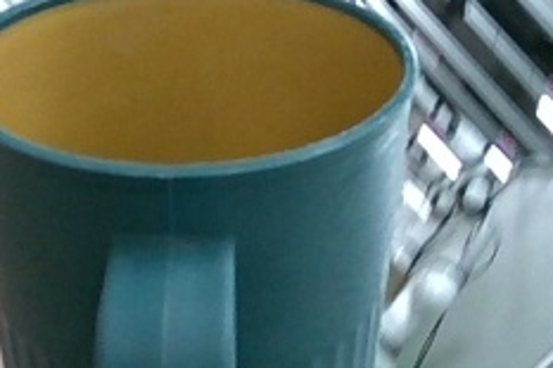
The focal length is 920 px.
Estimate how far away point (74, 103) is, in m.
0.172
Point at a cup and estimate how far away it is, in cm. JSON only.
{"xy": [188, 141], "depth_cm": 18.6}
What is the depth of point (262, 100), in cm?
18.1
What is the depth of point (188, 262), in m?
0.113
